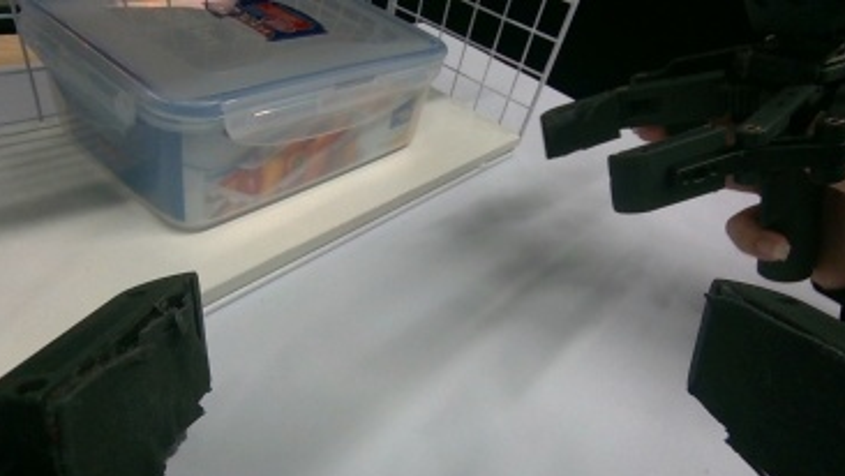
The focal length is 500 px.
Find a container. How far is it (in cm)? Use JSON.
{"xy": [225, 105], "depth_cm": 20.0}
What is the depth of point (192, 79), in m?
0.203
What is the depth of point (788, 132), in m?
0.181
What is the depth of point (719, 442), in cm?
23.7
